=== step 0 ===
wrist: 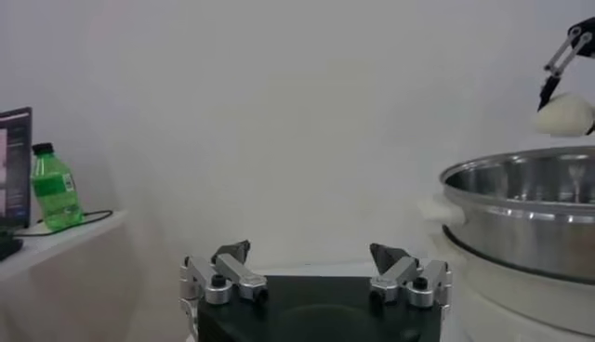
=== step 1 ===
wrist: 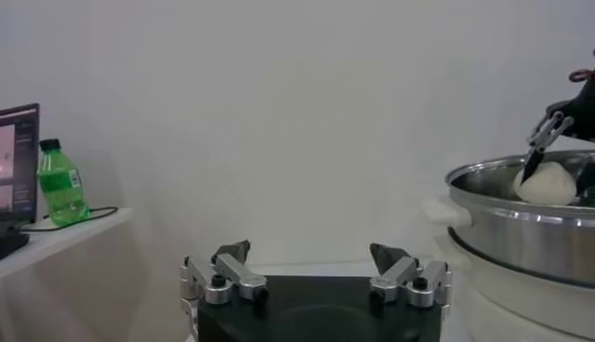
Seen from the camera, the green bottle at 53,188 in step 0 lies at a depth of 23.2 inches.
